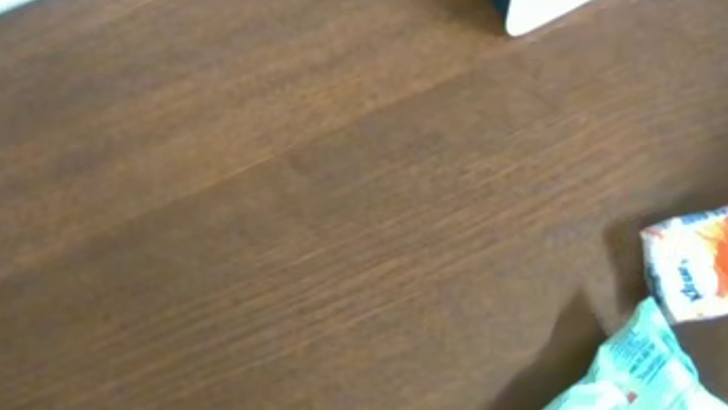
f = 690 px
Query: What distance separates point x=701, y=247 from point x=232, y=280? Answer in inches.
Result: 10.0 inches.
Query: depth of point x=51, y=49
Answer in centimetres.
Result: 41.0 centimetres.
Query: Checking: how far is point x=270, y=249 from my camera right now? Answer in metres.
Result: 0.383 metres.
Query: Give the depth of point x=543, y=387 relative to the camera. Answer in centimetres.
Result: 36.7 centimetres.
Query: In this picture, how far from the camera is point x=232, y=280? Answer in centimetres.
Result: 37.8 centimetres.
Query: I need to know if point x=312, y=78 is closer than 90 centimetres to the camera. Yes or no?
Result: Yes.
